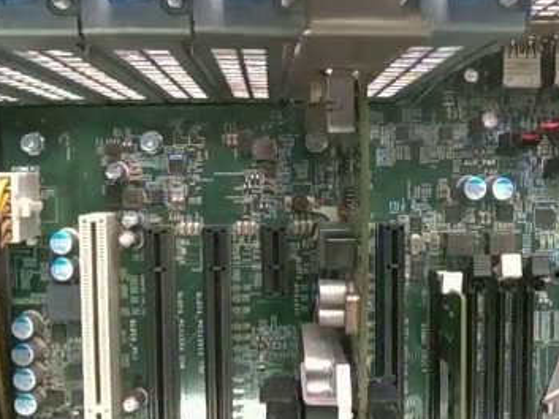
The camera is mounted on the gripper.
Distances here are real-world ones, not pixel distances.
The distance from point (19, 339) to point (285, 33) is 159 mm.
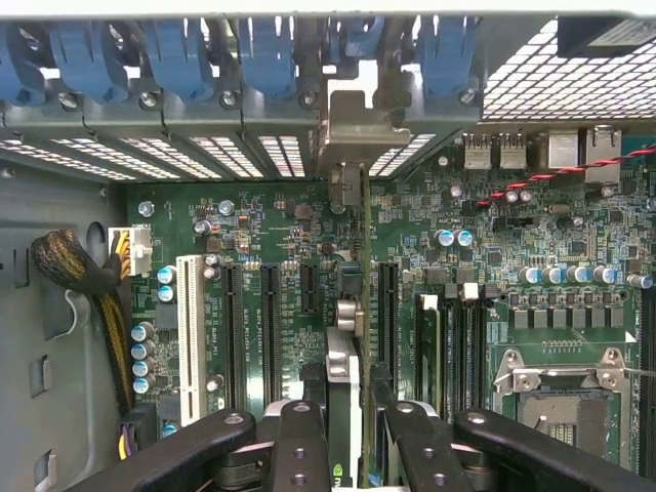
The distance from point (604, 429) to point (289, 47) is 250 mm.
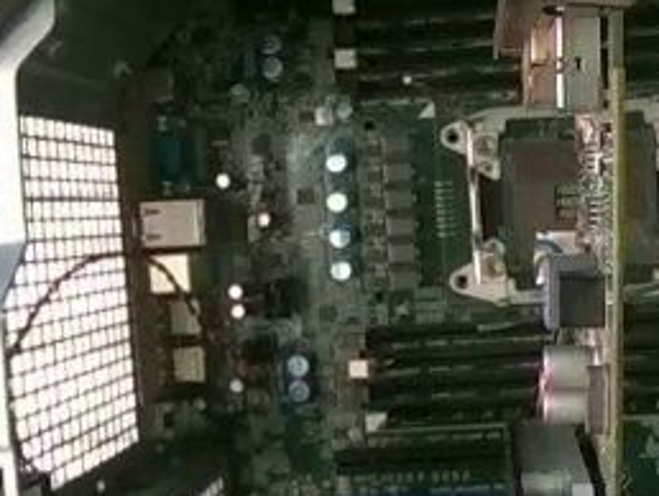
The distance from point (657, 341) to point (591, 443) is 238 mm.
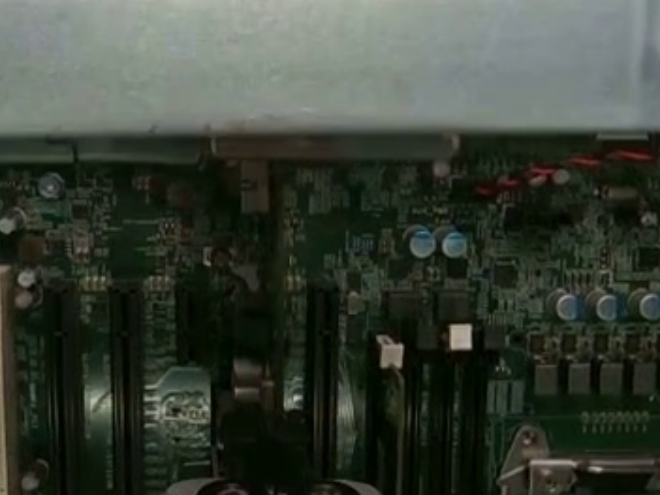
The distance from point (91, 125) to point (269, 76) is 19 mm.
